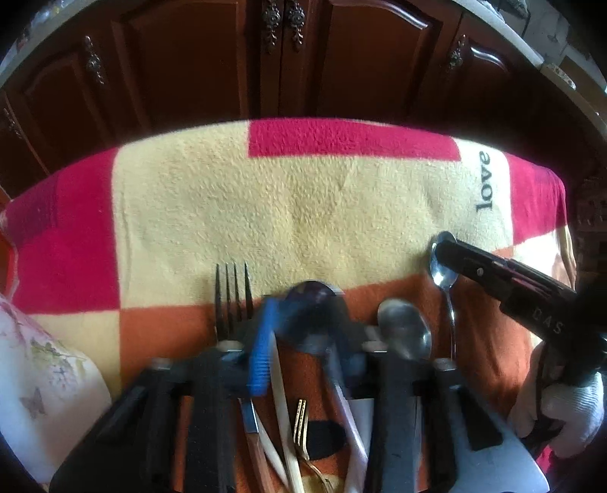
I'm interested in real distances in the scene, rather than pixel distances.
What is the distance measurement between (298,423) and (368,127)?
0.186 metres

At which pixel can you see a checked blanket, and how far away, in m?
[266,212], 0.135 m

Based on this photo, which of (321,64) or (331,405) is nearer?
(331,405)

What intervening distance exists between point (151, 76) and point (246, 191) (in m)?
0.489

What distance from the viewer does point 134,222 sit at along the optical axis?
0.393ft

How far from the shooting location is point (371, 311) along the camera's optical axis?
0.138 m

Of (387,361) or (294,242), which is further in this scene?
(294,242)

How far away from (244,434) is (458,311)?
6.54 inches

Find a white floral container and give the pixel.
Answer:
[42,383]

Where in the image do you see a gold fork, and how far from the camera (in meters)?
(300, 417), 0.104 meters

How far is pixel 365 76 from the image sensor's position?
16.56 inches

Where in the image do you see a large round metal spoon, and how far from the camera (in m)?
[311,300], 0.121 m

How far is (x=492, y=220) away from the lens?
0.159 metres

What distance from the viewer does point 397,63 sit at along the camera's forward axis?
38.3 cm

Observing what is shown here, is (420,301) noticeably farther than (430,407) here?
Yes

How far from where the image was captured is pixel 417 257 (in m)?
0.153

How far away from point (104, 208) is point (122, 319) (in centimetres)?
7.5

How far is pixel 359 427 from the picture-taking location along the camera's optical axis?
100 mm

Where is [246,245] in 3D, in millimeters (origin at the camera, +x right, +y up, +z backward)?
(-32, 2, -135)

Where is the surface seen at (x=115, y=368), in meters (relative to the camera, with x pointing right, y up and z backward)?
(-0.122, -0.079, -0.103)

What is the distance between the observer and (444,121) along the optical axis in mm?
532
